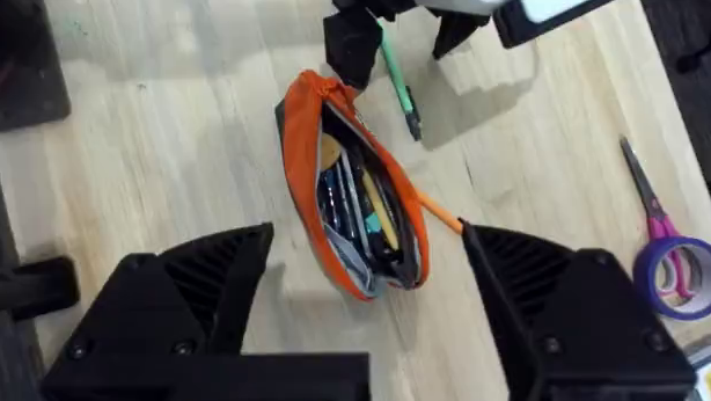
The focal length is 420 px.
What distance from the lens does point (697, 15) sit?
1.654 metres

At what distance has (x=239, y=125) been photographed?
0.439 meters

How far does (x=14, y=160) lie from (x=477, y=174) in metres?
0.463

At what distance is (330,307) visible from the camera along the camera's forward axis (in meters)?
0.434

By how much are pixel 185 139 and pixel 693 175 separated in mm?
616

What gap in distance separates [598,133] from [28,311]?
0.629 meters

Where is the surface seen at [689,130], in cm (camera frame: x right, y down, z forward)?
(124.4, -26.2, 154.7)

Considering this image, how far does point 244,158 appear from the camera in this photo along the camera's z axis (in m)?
0.436

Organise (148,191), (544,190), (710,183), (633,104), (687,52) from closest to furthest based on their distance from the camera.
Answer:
(148,191), (544,190), (633,104), (710,183), (687,52)

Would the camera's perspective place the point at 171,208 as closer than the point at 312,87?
No

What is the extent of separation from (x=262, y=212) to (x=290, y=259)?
0.055 metres

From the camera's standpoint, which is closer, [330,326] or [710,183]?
[330,326]

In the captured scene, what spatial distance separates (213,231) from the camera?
422 millimetres

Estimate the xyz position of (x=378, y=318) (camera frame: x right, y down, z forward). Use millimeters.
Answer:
(24, 122, 442)

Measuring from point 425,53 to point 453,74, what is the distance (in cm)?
4.0

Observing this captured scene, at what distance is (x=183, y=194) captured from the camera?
0.422 m

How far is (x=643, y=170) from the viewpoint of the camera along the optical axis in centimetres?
52.0

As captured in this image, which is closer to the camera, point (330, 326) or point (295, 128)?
point (295, 128)

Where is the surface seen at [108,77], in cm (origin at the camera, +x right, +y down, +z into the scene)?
(-24.4, -12.2, 42.2)

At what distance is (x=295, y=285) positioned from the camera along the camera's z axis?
43.1 centimetres

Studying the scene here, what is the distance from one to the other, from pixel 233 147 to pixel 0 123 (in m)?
0.204

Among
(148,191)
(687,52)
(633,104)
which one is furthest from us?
(687,52)

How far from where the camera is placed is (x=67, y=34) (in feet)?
1.376
